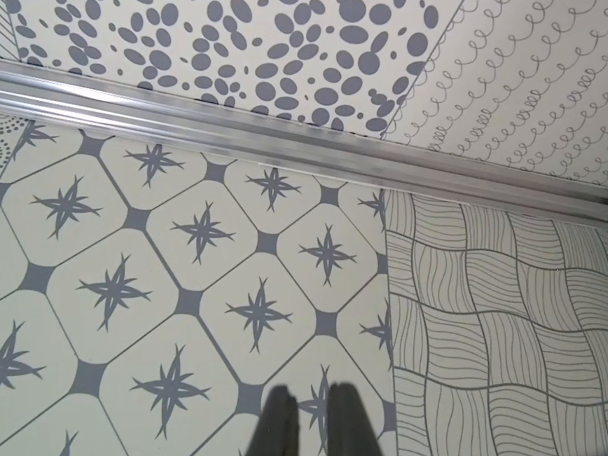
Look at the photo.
How far into the scene is the spot at pixel (36, 157), counting from the camera?
(1) 15.8 inches
(2) 3.8 inches
(3) 1.8 inches
(4) 7.7 inches
1
Depth of the spot at pixel (539, 365) from the viewer?
(1) 17.2 inches
(2) 8.4 inches
1
At what distance from the camera does the spot at pixel (82, 73) appear?
(1) 53.8 inches
(2) 29.5 inches
(3) 16.2 inches
(4) 98.2 inches
3
Say the depth of the spot at pixel (337, 363).
(1) 15.4 inches
(2) 23.5 inches
1
Estimate depth: the spot at pixel (480, 83).
(1) 10.0 inches
(2) 15.5 inches
(3) 24.1 inches
2
